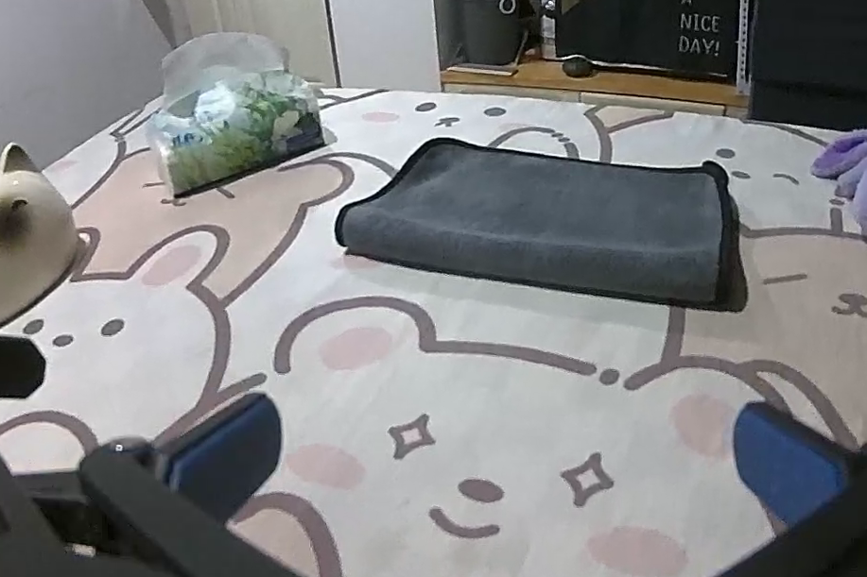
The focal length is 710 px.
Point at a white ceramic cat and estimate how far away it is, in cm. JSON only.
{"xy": [13, 234], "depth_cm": 48.6}
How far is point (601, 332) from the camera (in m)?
0.460
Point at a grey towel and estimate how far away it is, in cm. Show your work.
Pixel: (464, 209)
Edge pixels: (354, 203), (736, 236)
Span in pixels = √((736 - 354)² + (236 - 203)²) = 383 px
True span ≈ 31.0 cm
Depth = focal length × true span / span in pixels = 710 × 31.0 / 383 = 57.5 cm
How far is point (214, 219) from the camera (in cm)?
61.6
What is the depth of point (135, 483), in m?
0.077
